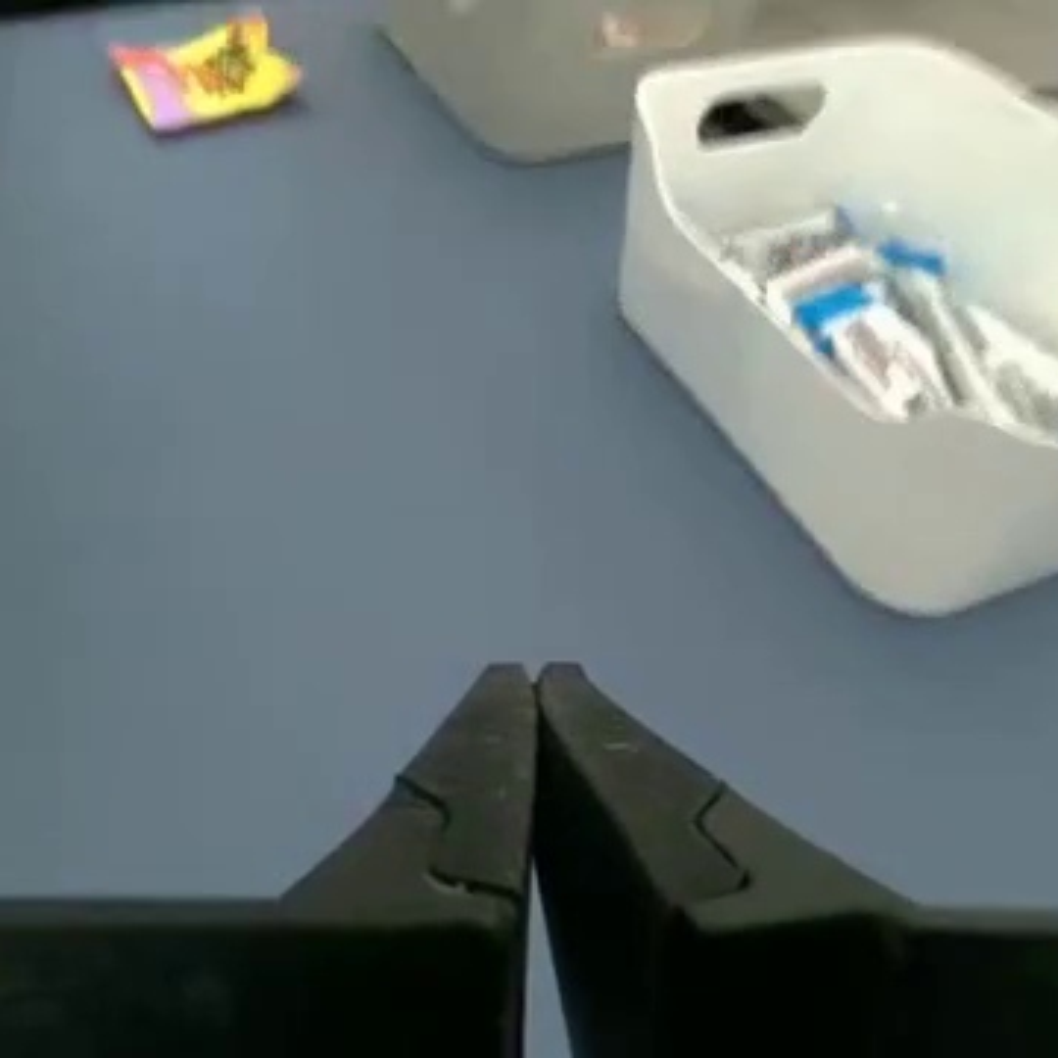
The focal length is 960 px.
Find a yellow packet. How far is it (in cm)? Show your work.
Location: (213, 77)
Opposite edges: (130, 93), (281, 55)
Span in the image = √((281 − 130)² + (93 − 55)²) = 156 px
True span ≈ 7.5 cm
Distance = focal length × true span / span in the image = 960 × 7.5 / 156 = 46.2 cm
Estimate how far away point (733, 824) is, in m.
0.068
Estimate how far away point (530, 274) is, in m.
0.382
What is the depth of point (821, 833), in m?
0.235
